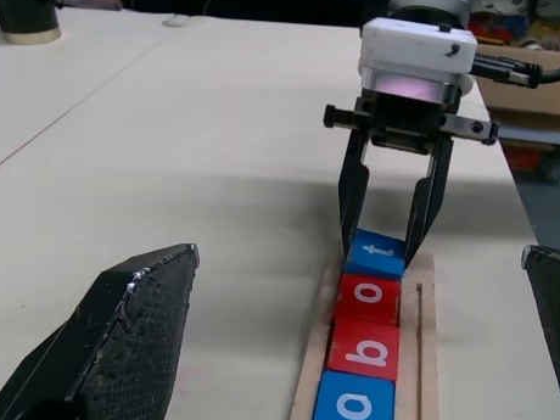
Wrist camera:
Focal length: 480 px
how about pixel (x=430, y=46), is it farther than 40 cm from the camera
Return a boolean.
=> False
how about pixel (x=33, y=126), is it farther than 110 cm from the camera
Return a boolean.
=> False
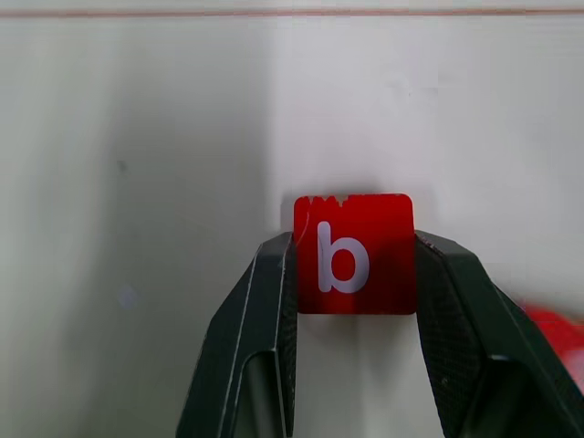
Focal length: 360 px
how about pixel (x=575, y=327), is it farther than 4 cm from the camera
Return a boolean.
=> True
how about pixel (x=452, y=375), is it farther than 14 cm from the camera
Return a boolean.
=> False
